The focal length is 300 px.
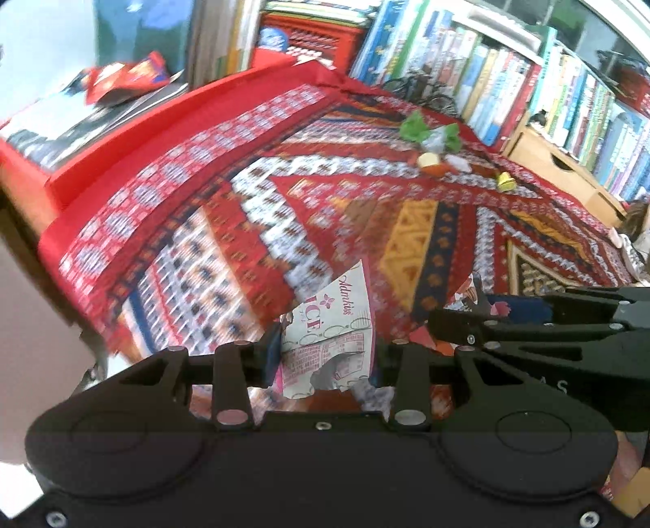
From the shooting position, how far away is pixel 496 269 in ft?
0.952

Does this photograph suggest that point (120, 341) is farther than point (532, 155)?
No

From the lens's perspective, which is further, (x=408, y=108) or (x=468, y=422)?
(x=408, y=108)

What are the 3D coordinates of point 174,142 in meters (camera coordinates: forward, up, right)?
(0.270, 0.116, -0.153)

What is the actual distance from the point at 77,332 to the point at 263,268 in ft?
2.146

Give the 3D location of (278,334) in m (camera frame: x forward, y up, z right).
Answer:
(0.127, -0.034, -0.019)

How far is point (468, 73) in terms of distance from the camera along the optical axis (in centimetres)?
48.9

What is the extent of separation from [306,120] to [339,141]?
0.065m

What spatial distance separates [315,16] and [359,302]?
584 millimetres

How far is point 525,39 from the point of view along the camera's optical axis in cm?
38.6

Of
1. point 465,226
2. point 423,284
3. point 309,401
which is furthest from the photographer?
point 465,226

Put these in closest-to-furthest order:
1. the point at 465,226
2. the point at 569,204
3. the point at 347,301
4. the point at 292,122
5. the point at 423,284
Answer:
the point at 347,301 < the point at 423,284 < the point at 465,226 < the point at 292,122 < the point at 569,204

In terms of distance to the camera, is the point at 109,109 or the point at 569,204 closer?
the point at 109,109

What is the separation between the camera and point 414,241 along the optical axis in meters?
0.286

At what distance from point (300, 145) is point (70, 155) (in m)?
0.265

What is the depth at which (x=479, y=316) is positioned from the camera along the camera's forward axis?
0.430ft

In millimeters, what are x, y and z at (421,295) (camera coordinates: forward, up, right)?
(245, -34, 83)

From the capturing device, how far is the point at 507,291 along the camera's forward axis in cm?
27.1

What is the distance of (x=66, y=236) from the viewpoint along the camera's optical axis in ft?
0.583

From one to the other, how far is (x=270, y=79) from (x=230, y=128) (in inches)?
6.42

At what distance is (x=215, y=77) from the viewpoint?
0.473 m

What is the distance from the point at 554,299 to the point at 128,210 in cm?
32.2

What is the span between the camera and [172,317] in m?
0.186
